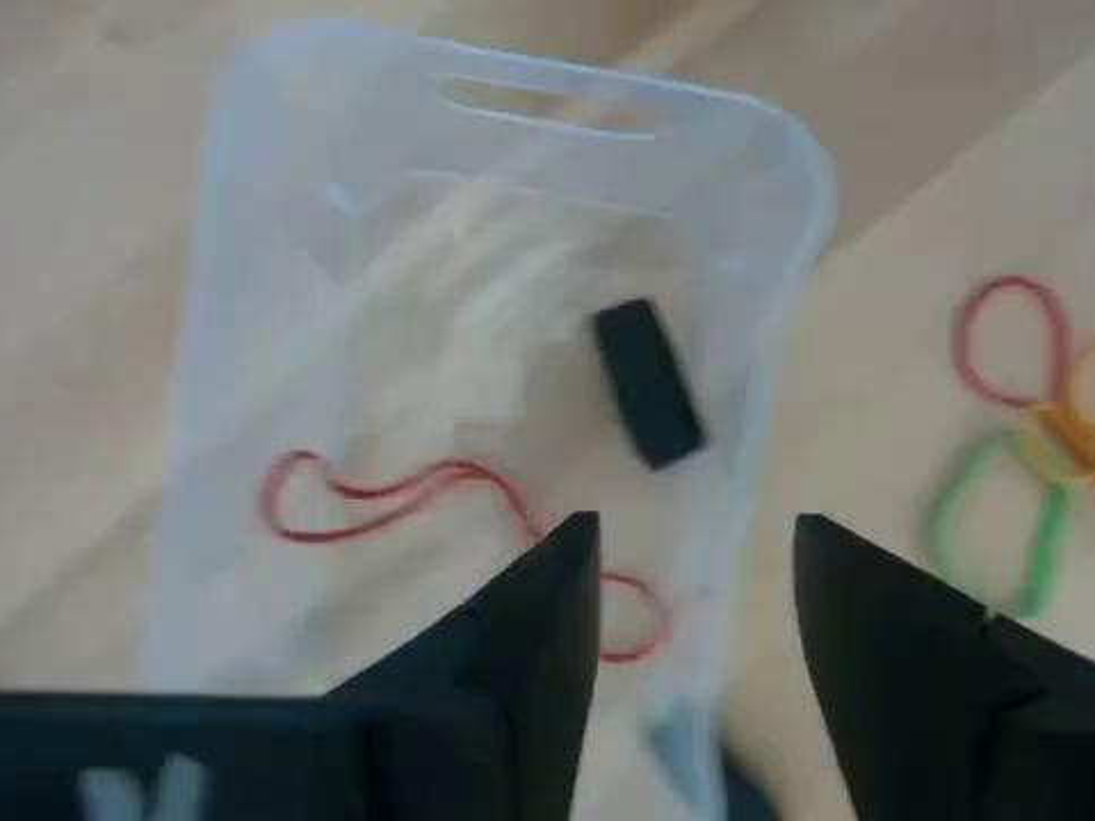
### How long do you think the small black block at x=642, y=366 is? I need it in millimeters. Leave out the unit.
52

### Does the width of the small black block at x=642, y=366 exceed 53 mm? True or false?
False

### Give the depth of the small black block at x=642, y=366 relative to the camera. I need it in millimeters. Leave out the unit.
228

